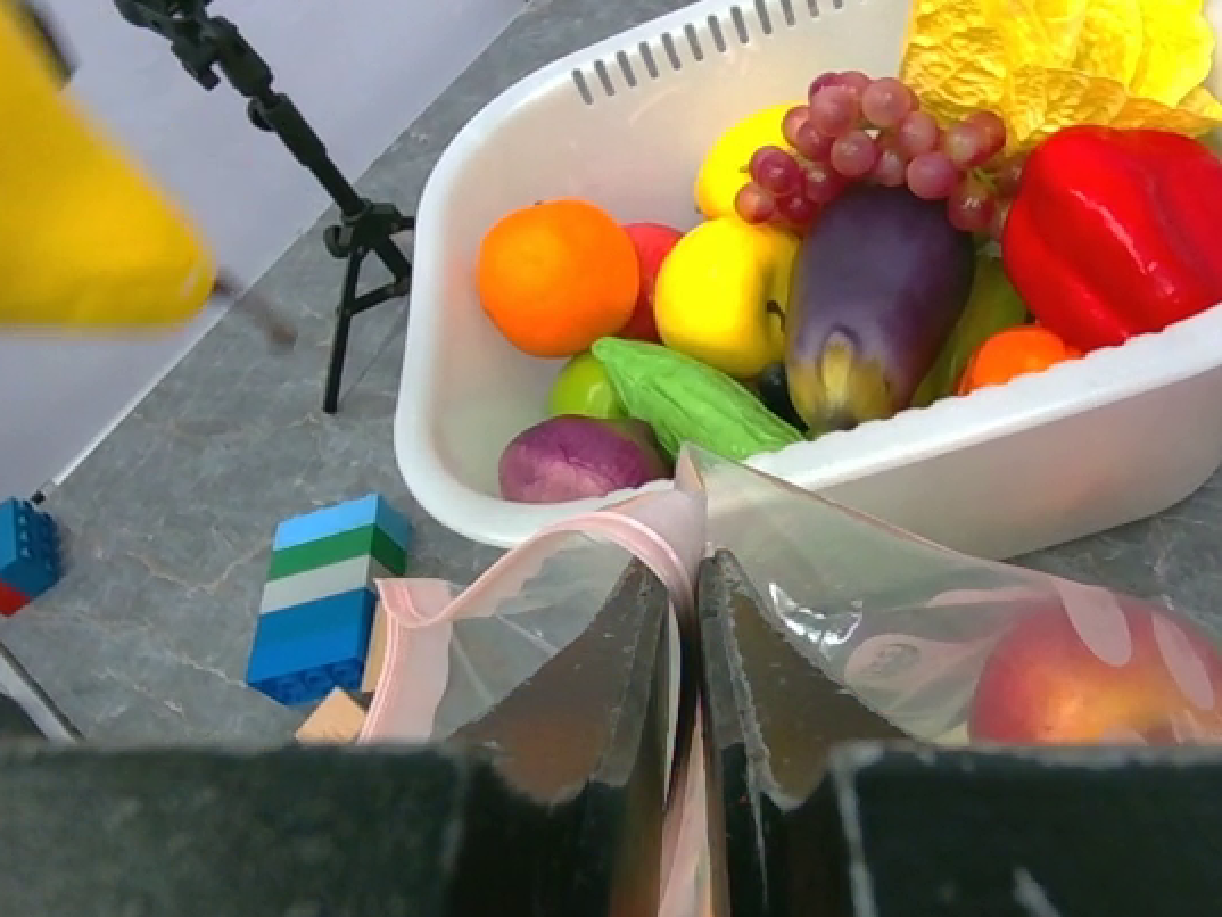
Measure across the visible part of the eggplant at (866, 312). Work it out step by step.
Actual size ~ 6.2 cm
Edge pixels: (793, 288), (946, 339)
Apparent size = sqrt((946 - 793)**2 + (339 - 288)**2) = 161 px
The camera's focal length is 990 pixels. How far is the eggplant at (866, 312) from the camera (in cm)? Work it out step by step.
Distance from the camera = focal length * actual size / apparent size = 990 * 6.2 / 161 = 38.1 cm
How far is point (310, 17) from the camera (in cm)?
80.3
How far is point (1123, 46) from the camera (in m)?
0.364
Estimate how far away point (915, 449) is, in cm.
28.9
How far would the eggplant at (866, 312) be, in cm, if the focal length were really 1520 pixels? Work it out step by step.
Distance from the camera = focal length * actual size / apparent size = 1520 * 6.2 / 161 = 58.5 cm
